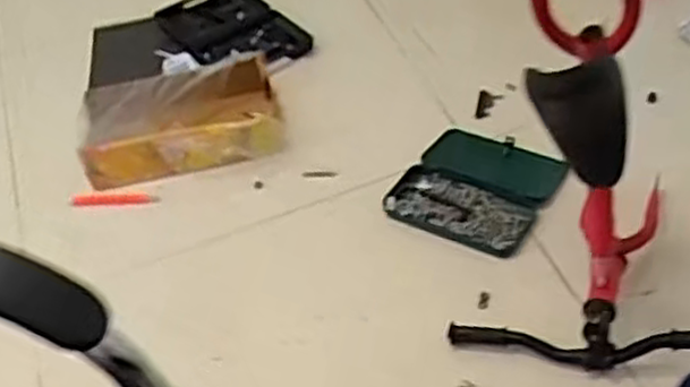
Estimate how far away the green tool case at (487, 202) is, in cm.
143.6
